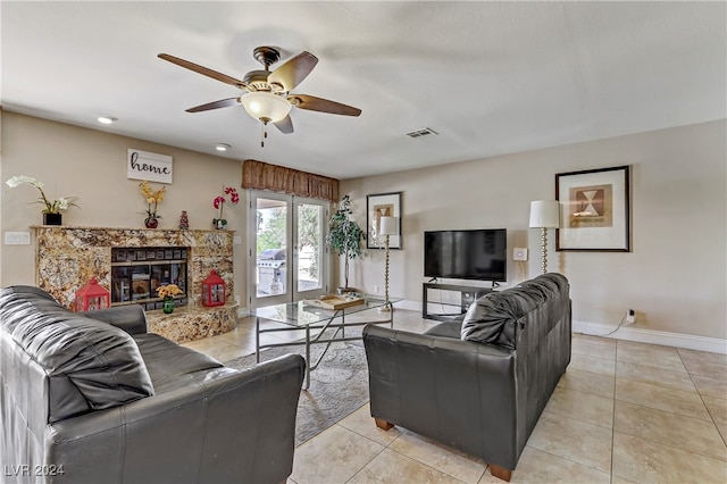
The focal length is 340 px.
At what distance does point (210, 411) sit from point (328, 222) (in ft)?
17.4

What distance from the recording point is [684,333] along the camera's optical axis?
355 centimetres

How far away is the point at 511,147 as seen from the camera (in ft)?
14.1

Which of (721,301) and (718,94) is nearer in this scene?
(718,94)

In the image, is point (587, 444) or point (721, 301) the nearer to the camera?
point (587, 444)

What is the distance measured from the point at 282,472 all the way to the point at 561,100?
11.0 ft

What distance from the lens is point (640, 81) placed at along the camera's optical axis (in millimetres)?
2564

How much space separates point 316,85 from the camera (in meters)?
2.62

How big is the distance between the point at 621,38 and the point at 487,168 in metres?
2.75

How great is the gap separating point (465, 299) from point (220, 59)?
3.98 metres

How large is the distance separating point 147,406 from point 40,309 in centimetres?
83

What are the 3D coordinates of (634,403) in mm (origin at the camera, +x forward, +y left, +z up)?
(2373, -1908, -1140)

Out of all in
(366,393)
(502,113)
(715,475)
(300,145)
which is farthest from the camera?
(300,145)

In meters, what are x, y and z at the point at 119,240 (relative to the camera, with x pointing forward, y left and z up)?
(3.74, 2.71, 0.02)

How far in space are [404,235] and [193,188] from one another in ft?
10.6

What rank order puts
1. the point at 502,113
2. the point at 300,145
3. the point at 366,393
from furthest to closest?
the point at 300,145, the point at 502,113, the point at 366,393

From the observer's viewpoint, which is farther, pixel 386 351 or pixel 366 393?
pixel 366 393

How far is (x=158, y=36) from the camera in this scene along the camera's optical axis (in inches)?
79.5

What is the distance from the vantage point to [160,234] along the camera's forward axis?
13.3ft

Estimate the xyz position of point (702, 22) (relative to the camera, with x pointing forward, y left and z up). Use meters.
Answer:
(1.89, -1.90, 1.23)

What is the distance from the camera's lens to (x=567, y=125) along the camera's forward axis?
138 inches

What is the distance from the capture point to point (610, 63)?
2318mm

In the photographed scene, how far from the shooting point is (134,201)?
3936 mm
